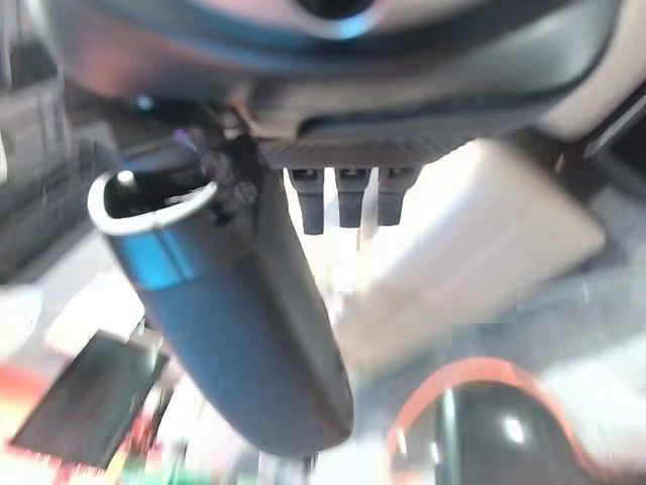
| depth to pixel (386,181) (centimeters) | 12 |
| lens-to-pixel (231,336) distance (centimeters) | 6 |
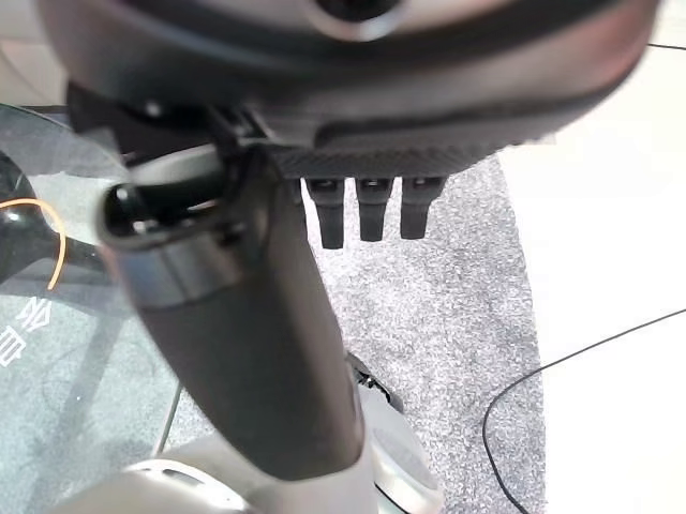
| depth to pixel (422,297) (centimeters) | 57 |
| lens-to-pixel (386,450) distance (centimeters) | 22 |
